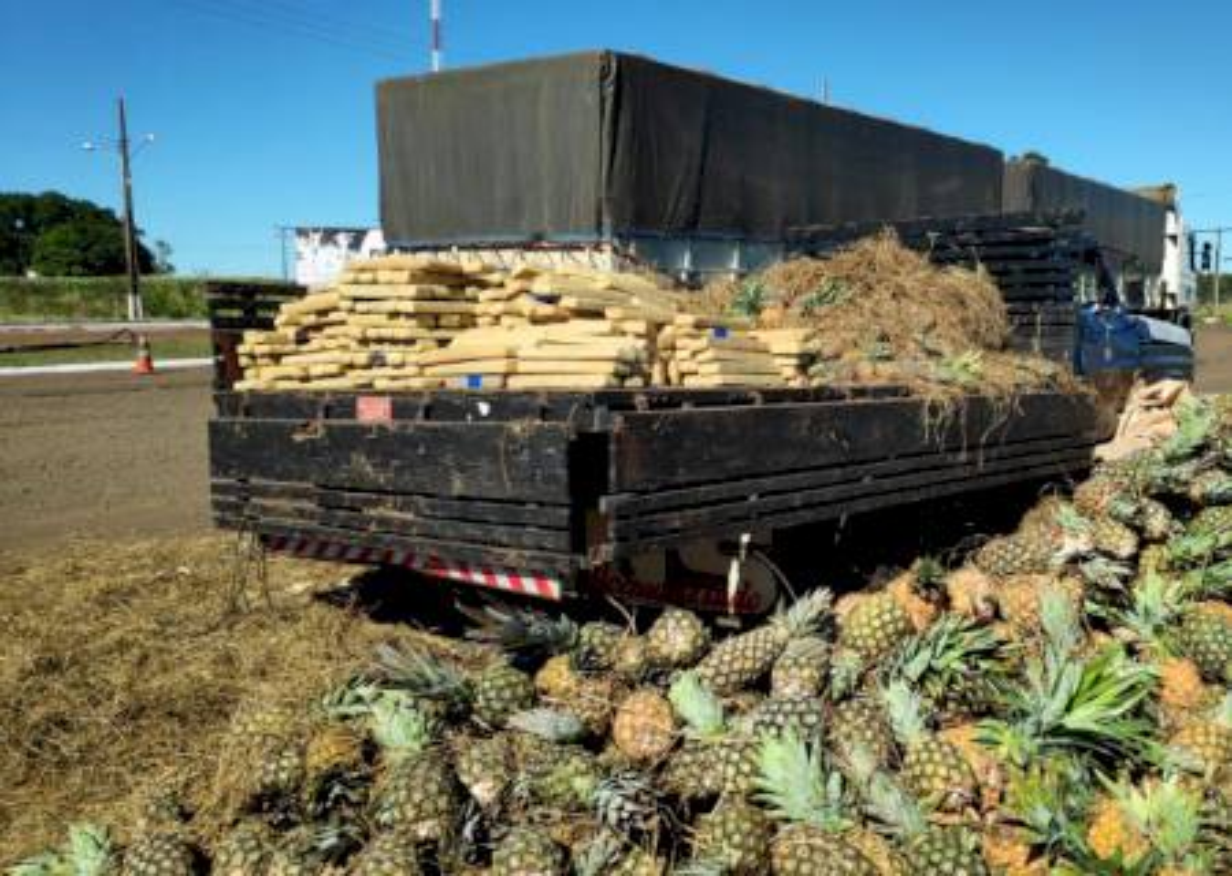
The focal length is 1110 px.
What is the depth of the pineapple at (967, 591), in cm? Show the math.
Opposite edges: (969, 564), (969, 616)
Actual size ≈ 24.1 cm
Size in the image = 616 − 564 = 52 px
Distance from the camera = focal length × actual size ÷ size in the image = 1110 × 24.1 ÷ 52 = 514.4 cm
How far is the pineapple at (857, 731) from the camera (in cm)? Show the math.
Opposite edges: (873, 700), (873, 761)
Actual size ≈ 21.7 cm
Size in the image = 761 − 700 = 61 px
Distance from the camera = focal length × actual size ÷ size in the image = 1110 × 21.7 ÷ 61 = 394.9 cm
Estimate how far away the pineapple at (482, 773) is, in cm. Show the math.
Opposite edges: (483, 738), (483, 808)
Actual size ≈ 23.9 cm
Size in the image = 808 − 738 = 70 px
Distance from the camera = focal length × actual size ÷ size in the image = 1110 × 23.9 ÷ 70 = 379.0 cm
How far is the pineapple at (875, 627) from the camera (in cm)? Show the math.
Opposite edges: (841, 645), (896, 597)
Actual size ≈ 30.5 cm
Size in the image = √((896 − 841)² + (645 − 597)²) = 73 px
Distance from the camera = focal length × actual size ÷ size in the image = 1110 × 30.5 ÷ 73 = 463.8 cm
